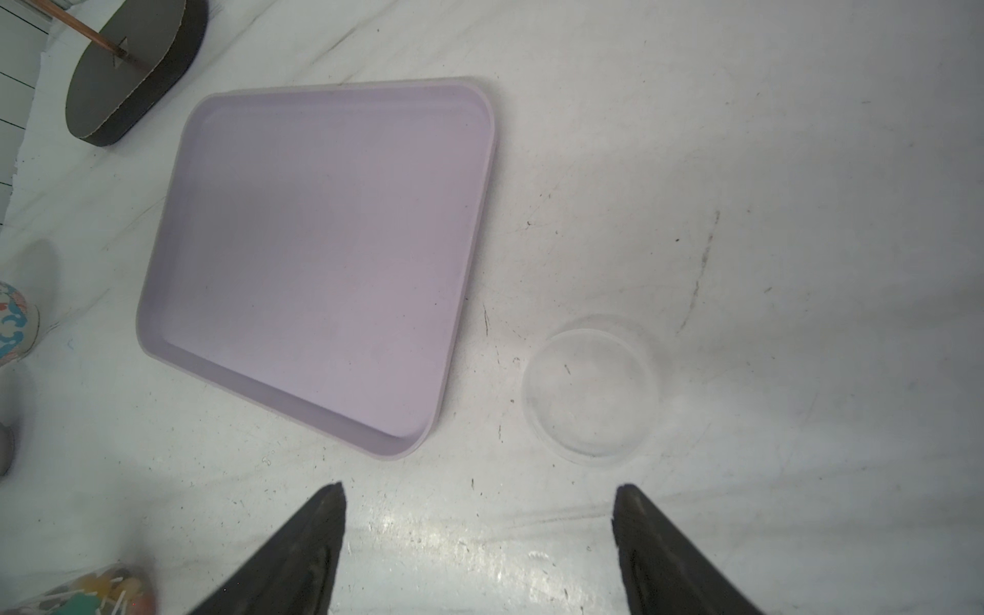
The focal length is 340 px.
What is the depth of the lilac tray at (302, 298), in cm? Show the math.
True span ≈ 23.2 cm
Edge pixels: (278, 411), (346, 86)
Span in pixels = √((346 − 278)² + (411 − 86)²) = 332 px
Distance from the camera = focal length × true span / span in pixels = 340 × 23.2 / 332 = 23.8 cm
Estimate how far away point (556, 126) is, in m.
0.205
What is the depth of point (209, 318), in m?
0.288
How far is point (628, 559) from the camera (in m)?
0.089
